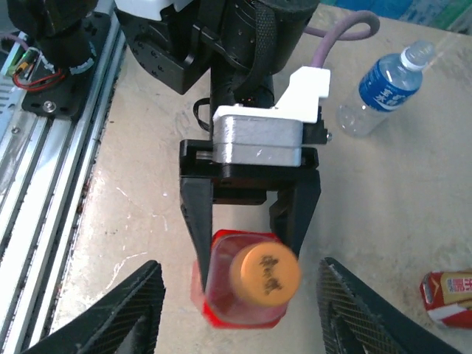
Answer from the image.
From the camera's view, to sweep the metal rail located at (44, 169) away from the gripper, do you sweep to the left? yes
If this photo were flipped upside down, would the metal rail located at (44, 169) appear below the cap located at (268, 274)? yes
To swap the places of the metal rail located at (44, 169) and the cap located at (268, 274), which way in the image must the cap located at (268, 274) move, right or left? left
Suppose one were moved onto the camera's line of sight to the other, both keeping their distances. Which of the cap located at (268, 274) or the metal rail located at (44, 169) would do the blocking? the cap
